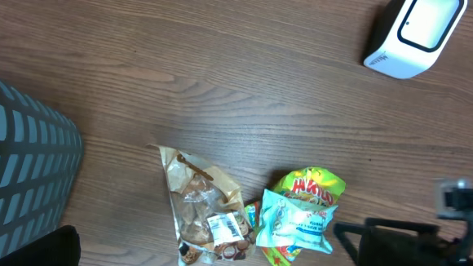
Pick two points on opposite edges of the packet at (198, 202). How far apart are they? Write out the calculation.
True size ≈ 10.6 cm
Edge pixels: (172, 207), (240, 195)
Size in the image = √((240 - 172)² + (207 - 195)²) = 69 px
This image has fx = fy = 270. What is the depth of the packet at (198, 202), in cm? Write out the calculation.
Depth = focal length × true size / size in the image = 270 × 10.6 / 69 = 41.5 cm
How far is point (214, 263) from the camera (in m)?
0.43
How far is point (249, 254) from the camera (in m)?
0.42
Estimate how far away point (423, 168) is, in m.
0.47
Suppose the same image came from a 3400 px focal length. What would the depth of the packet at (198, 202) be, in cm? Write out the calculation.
Depth = focal length × true size / size in the image = 3400 × 10.6 / 69 = 522.3 cm
